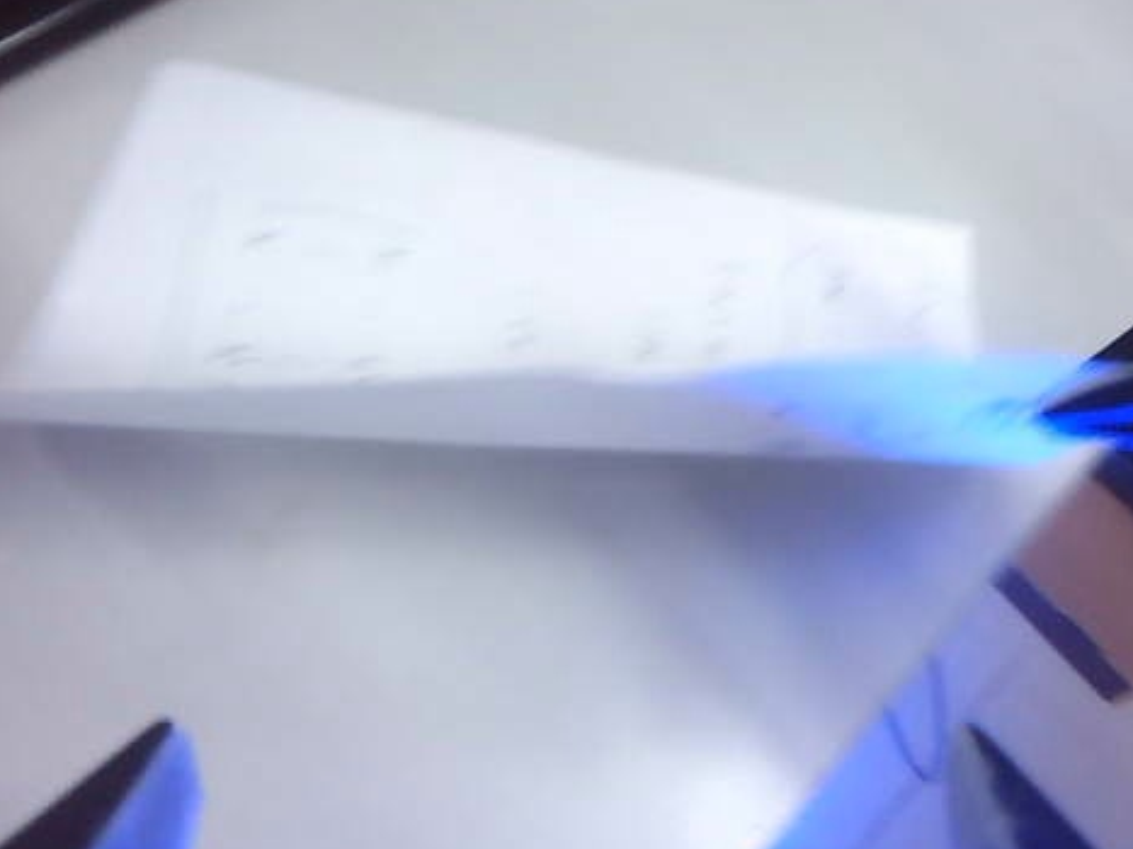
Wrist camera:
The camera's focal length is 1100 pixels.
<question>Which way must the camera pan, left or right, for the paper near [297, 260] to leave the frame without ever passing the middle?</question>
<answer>right</answer>
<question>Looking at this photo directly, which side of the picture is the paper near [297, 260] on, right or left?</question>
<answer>left</answer>
